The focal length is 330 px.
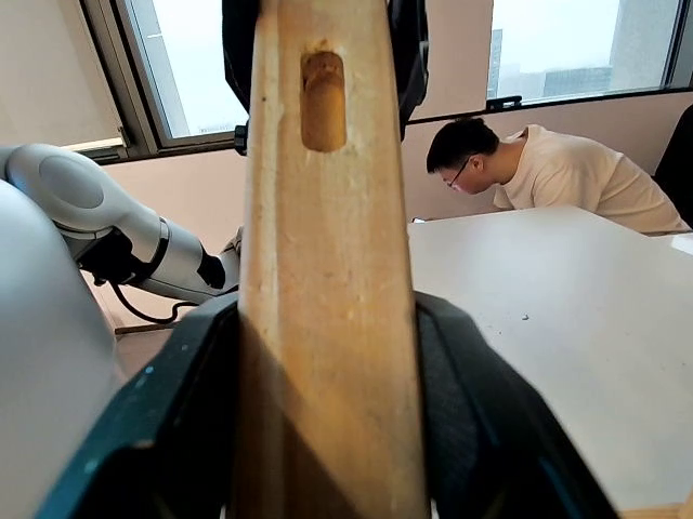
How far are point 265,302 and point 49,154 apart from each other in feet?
1.00

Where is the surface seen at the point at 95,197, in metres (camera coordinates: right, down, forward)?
(-0.208, -0.069, 0.280)

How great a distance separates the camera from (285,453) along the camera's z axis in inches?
2.58

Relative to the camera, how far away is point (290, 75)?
3.71 inches

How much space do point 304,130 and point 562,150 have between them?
42.81 inches

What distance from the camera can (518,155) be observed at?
976mm

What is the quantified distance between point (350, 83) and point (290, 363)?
77 mm

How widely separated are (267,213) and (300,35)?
0.192 ft

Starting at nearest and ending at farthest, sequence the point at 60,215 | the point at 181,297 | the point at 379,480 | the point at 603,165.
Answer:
1. the point at 379,480
2. the point at 60,215
3. the point at 181,297
4. the point at 603,165

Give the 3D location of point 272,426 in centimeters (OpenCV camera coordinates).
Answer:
(-1.4, 3.0, 6.7)

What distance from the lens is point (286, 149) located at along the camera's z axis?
0.289ft

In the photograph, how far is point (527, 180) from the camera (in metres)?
0.96

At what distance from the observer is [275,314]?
75mm

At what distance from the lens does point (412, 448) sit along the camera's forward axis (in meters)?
0.07

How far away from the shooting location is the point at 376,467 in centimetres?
6.4

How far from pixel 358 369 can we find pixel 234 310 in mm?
32

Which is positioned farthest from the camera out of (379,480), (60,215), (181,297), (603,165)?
(603,165)

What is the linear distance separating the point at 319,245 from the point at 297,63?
0.186 feet

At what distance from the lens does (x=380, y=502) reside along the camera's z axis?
0.06m

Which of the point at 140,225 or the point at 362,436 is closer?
the point at 362,436

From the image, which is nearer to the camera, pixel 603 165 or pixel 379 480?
pixel 379 480

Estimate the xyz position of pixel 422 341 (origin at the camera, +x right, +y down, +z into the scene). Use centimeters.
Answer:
(1.8, 1.4, 7.2)

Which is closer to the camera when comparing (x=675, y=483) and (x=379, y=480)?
(x=379, y=480)
